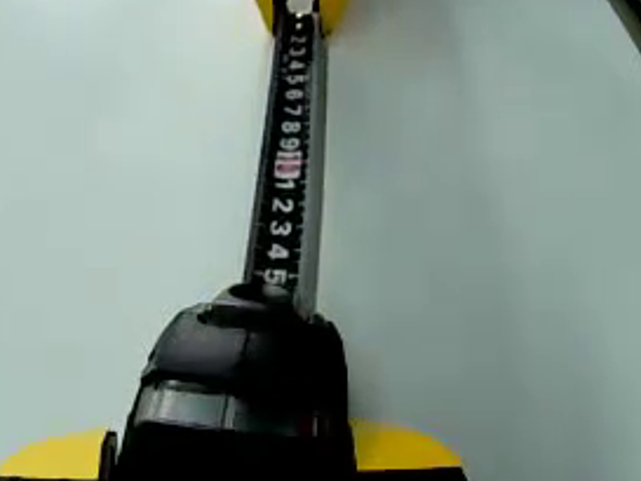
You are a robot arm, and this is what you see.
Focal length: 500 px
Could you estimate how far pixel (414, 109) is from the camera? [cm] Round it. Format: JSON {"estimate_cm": 23}
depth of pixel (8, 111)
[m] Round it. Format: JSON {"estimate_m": 0.22}
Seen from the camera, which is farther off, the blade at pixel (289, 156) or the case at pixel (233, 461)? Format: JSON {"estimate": "blade"}
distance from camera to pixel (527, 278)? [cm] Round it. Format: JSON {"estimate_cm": 19}
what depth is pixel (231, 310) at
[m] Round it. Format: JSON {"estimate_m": 0.11}
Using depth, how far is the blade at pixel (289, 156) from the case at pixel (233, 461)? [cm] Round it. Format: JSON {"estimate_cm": 14}
